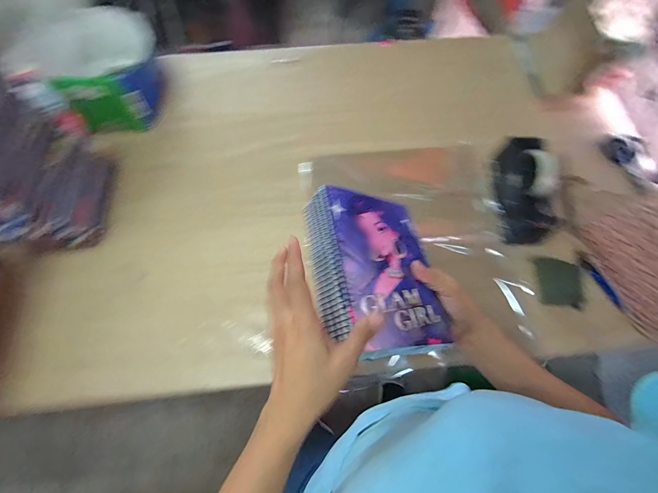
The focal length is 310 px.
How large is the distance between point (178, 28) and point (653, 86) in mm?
2559

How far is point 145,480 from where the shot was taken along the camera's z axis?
1.37 metres

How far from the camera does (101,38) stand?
864 mm

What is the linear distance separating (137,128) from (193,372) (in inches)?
22.62

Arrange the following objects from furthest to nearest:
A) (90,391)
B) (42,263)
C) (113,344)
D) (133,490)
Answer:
1. (133,490)
2. (42,263)
3. (113,344)
4. (90,391)

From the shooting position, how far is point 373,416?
46.4cm

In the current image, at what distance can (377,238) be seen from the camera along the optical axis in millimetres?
381

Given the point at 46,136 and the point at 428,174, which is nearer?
the point at 46,136

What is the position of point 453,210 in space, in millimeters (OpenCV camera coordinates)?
(281, -82, 710)

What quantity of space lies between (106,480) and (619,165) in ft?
7.02

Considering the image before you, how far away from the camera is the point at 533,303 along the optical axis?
25.02 inches

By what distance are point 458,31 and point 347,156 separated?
1172 mm

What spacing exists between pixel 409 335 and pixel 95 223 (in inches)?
26.40

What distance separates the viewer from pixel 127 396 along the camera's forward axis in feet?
1.77

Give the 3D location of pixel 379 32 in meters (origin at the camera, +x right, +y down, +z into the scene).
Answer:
(0.182, -0.764, 1.121)

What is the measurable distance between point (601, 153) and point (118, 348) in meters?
1.18

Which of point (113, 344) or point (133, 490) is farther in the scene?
point (133, 490)

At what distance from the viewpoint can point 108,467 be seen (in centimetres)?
136.7

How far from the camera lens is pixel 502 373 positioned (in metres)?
0.39

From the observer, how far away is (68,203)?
1.948 feet

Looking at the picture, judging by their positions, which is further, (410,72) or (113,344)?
(410,72)

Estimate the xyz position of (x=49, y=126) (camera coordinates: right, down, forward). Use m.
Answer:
(-0.510, -0.220, 0.573)

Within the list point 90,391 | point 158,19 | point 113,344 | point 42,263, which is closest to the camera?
point 90,391
